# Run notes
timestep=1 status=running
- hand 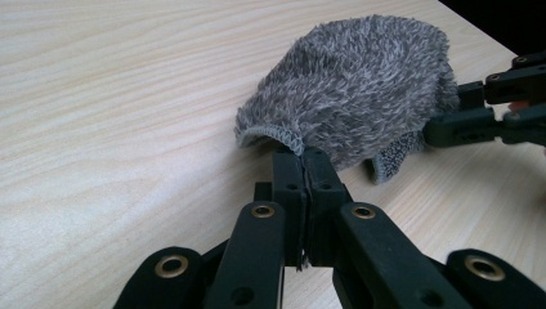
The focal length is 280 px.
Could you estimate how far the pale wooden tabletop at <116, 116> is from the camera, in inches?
6.3
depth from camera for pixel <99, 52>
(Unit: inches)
7.3
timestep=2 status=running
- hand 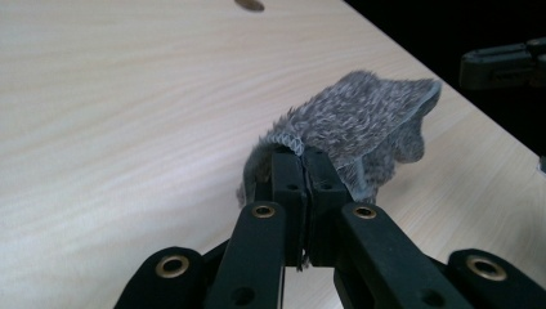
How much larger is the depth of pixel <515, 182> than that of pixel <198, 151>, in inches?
5.0
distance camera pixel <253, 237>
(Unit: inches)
2.5
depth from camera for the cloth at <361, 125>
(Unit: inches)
5.8
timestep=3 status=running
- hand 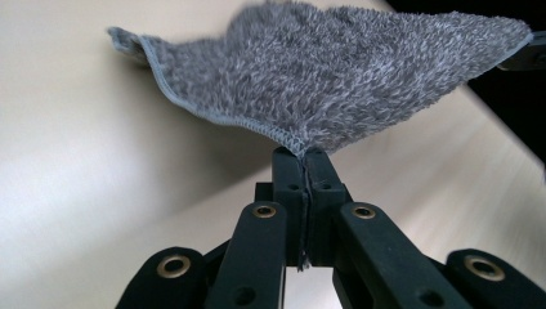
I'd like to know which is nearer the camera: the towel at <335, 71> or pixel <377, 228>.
pixel <377, 228>
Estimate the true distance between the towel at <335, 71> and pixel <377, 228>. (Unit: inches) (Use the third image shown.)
5.5
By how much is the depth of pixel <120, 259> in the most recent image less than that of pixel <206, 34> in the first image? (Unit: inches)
2.1
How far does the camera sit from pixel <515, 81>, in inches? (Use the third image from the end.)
7.4
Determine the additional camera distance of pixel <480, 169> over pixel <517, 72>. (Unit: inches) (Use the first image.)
1.4
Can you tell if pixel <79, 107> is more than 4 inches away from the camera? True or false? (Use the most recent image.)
True.
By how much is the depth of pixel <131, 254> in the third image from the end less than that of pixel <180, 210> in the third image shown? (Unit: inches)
3.2
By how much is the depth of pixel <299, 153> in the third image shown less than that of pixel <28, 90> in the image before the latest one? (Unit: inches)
4.1
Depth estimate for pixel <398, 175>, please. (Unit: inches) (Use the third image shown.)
12.7
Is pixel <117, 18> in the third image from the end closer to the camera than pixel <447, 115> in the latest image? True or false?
True.
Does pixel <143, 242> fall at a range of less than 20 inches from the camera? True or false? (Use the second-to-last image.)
True.
